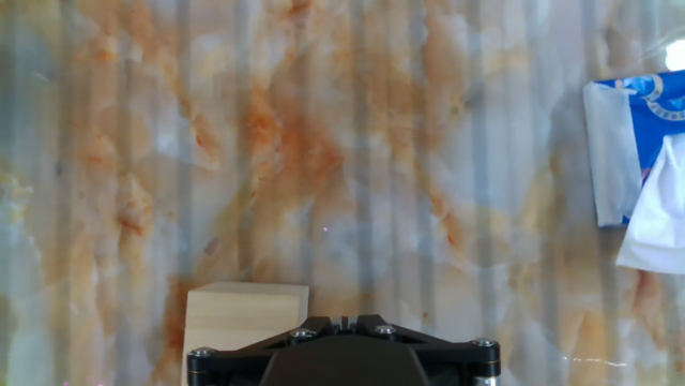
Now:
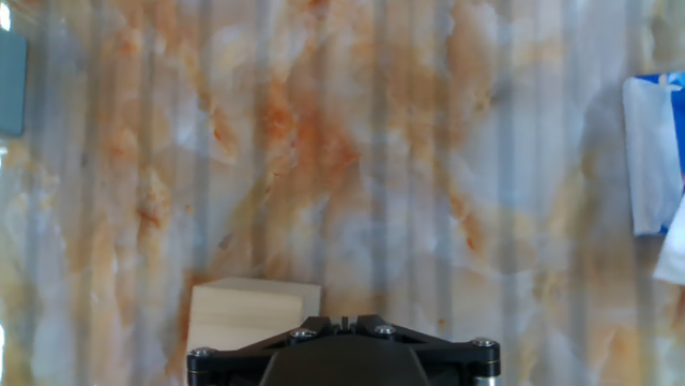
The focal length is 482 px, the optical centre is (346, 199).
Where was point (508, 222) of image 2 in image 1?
[485, 219]
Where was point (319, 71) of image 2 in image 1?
[300, 77]
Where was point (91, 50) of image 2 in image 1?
[64, 57]
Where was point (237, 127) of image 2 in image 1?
[219, 133]
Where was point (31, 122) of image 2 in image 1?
[0, 131]
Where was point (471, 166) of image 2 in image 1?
[448, 167]
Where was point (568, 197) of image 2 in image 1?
[538, 194]
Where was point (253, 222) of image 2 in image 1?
[239, 227]
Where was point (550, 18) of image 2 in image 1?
[516, 28]
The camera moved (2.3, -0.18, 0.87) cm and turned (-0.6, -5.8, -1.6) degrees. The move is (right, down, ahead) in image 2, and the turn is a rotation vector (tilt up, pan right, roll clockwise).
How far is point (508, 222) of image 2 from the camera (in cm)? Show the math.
Match in image 1: (485, 219)
Lens distortion: small
With the camera's turn undone = (485, 219) rotated by (0.6, 5.8, 1.6) degrees = (539, 219)
Shift in x = 539 - 508 = 31 px
Pixels from centre = 539 - 346 = 193 px
Depth = (focal length * move right - pixels from centre * move ahead) / shift = (482 * 2.3 - 193 * 0.87) / 31 = (1108.6 - 167.91) / 31 = 940.69 / 31 = 30.3 cm
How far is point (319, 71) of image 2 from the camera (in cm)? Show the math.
Match in image 1: (300, 77)
Lens distortion: small
With the camera's turn undone = (300, 77) rotated by (0.6, 5.8, 1.6) degrees = (352, 72)
Shift in x = 352 - 319 = 33 px
Pixels from centre = 352 - 346 = 6 px
Depth = (focal length * move right - pixels from centre * move ahead) / shift = (482 * 2.3 - 6 * 0.87) / 33 = (1108.6 - 5.22) / 33 = 1103.38 / 33 = 33.4 cm
